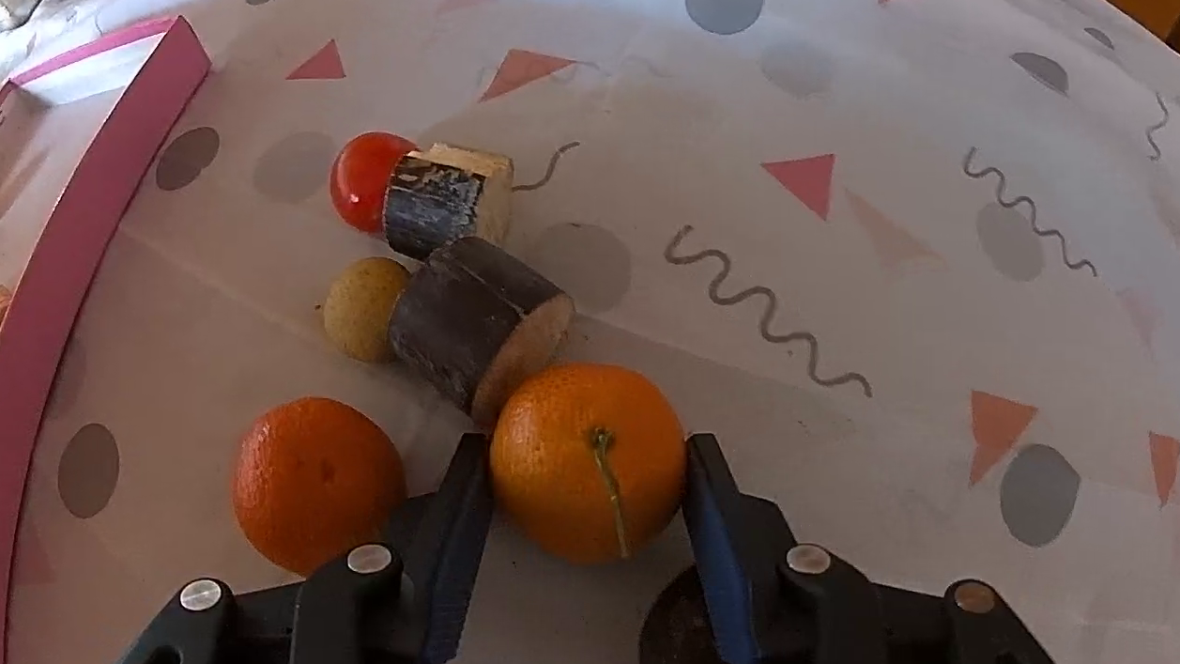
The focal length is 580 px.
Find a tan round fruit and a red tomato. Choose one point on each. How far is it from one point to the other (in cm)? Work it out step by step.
Tan round fruit: at (360, 307), depth ≈ 13.0 cm
Red tomato: at (360, 190), depth ≈ 14.6 cm
Gap in the image plane ≈ 3.2 cm
Depth gap = 14.6 − 13.0 = 1.6 cm
Straight-line distance = √(gap in the image plane² + depth gap²) = √(3.2² + 1.6²) = 3.6 cm
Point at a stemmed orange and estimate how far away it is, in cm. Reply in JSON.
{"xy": [590, 486], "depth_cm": 9.9}
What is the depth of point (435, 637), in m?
0.067
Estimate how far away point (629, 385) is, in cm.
10.9
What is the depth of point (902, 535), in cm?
11.8
